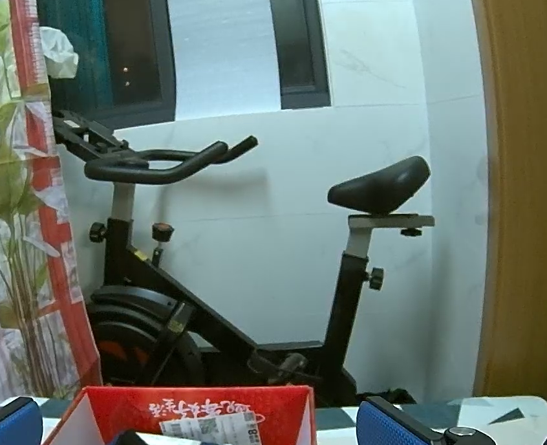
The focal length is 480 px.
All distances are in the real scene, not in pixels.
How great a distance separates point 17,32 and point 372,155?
37.99 inches

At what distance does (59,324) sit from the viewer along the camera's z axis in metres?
0.977

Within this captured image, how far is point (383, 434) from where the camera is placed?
121mm

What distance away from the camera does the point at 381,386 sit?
147.7 centimetres

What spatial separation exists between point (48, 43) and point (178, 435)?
4.412ft

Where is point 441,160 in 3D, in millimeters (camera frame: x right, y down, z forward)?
(440, -168, 1208)

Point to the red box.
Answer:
(297, 416)

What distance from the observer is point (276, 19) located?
56.97 inches

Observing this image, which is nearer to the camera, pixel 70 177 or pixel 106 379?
pixel 106 379

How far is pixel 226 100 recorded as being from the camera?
149.8 centimetres

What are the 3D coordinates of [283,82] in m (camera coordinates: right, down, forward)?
(0.040, -0.440, 1.478)

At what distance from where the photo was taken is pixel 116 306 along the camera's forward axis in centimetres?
118.9

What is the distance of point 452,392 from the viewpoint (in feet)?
3.492

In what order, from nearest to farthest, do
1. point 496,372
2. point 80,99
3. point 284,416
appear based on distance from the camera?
point 284,416, point 496,372, point 80,99

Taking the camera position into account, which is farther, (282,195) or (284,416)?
(282,195)

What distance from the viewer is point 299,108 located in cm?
138.3

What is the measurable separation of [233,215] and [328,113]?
16.01 inches

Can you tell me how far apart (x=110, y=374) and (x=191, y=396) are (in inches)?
29.91
